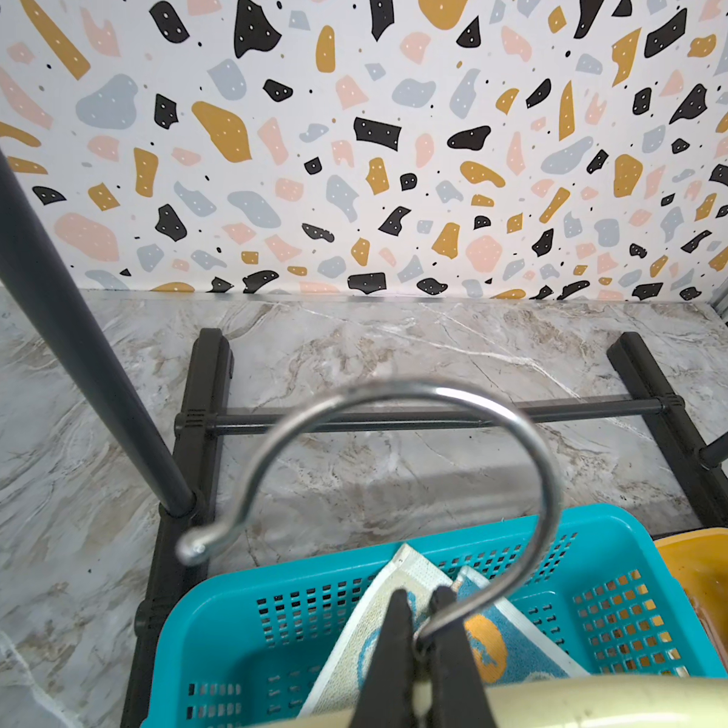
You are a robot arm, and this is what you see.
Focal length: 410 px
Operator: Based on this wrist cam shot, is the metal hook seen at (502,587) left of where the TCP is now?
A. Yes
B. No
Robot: B. No
